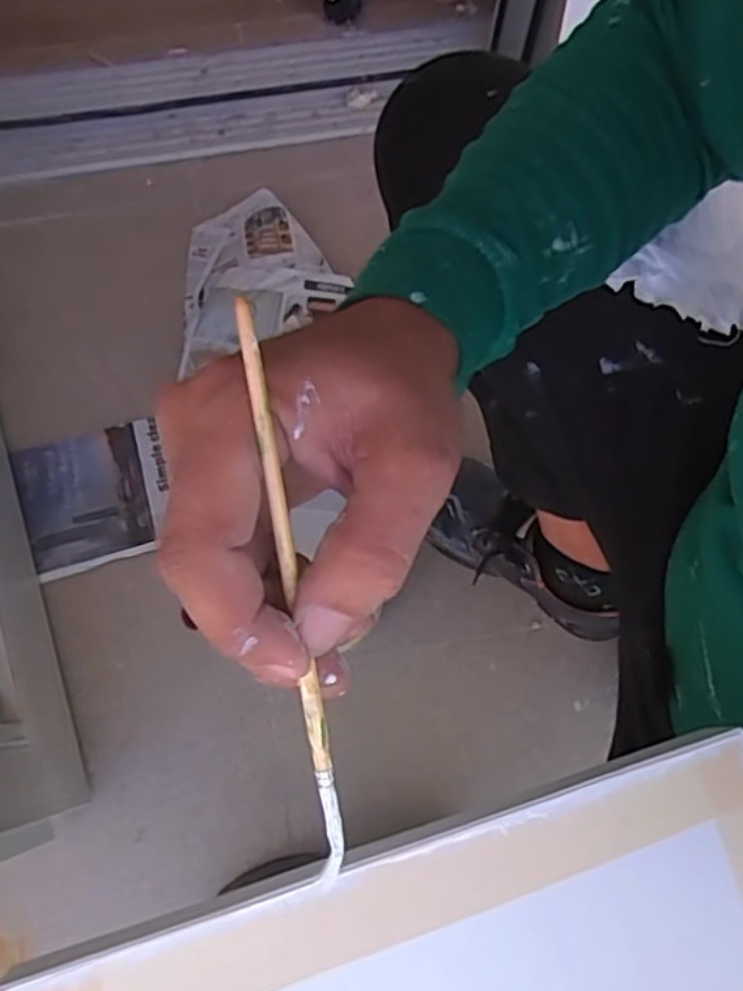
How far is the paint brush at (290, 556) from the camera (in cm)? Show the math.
Edge pixels: (245, 301), (335, 874)
True span across the view ≈ 16.3 cm
Span in the image = √((335 − 245)² + (874 − 301)²) = 580 px
Focal length ≈ 750 px
Depth = focal length × true span ÷ span in the image = 750 × 16.3 ÷ 580 = 21.1 cm
